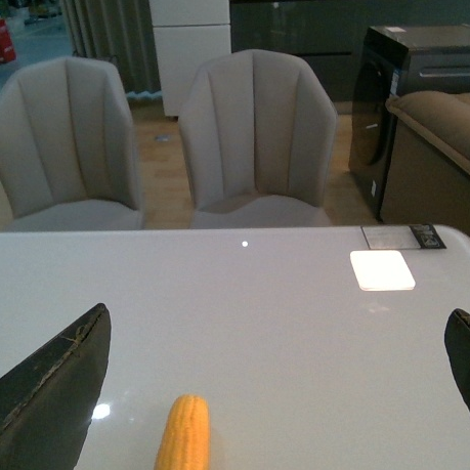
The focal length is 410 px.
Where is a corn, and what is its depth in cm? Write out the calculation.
Location: (183, 451)
Endpoints: (164, 432), (209, 432)
Span in the image = 209 - 164 = 45 px
True span ≈ 4.3 cm
Depth = focal length × true span / span in the image = 410 × 4.3 / 45 = 39.2 cm
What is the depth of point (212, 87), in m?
1.148
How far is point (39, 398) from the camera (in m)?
0.070
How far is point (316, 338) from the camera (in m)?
0.551
